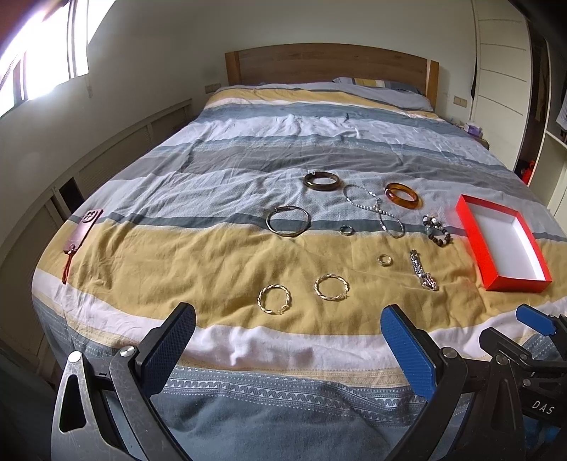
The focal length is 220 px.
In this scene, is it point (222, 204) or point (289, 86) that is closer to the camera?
point (222, 204)

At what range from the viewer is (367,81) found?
4.298 ft

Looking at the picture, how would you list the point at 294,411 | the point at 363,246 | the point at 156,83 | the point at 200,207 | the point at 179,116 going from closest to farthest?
1. the point at 294,411
2. the point at 363,246
3. the point at 200,207
4. the point at 156,83
5. the point at 179,116

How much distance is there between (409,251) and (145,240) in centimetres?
44.0

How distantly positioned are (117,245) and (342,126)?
0.824 metres

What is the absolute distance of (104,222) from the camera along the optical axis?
357mm

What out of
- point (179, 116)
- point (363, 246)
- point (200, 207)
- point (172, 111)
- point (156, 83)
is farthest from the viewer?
point (179, 116)

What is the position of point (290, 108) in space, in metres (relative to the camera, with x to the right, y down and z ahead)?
(0.008, -0.719, 1.027)

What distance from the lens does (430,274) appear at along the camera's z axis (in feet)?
0.839

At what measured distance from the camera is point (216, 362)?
0.642 feet

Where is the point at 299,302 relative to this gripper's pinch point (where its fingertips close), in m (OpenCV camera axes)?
(0.012, 0.034, 0.112)

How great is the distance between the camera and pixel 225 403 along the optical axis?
5.77 inches

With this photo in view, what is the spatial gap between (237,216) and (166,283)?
0.160 metres

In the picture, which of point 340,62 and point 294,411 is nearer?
point 294,411

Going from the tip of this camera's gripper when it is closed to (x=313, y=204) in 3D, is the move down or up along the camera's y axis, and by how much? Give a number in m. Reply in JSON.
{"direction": "up", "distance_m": 0.100}

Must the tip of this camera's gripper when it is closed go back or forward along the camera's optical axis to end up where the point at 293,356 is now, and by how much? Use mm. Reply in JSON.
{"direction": "forward", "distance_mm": 64}

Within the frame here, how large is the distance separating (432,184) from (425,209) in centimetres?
12.8

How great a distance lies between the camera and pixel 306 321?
22.3 centimetres

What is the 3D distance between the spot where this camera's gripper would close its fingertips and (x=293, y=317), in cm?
11.1

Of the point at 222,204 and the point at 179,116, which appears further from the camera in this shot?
the point at 179,116

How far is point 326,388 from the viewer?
162mm

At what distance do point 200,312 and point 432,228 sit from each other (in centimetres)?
38.2

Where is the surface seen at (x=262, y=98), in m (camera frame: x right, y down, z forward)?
(-0.174, -0.943, 1.206)

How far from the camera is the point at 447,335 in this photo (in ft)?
0.624

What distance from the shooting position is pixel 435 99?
1273 millimetres

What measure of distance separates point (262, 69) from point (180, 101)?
0.806 meters

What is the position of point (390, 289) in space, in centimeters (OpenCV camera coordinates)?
(11.9, 5.6, 23.2)
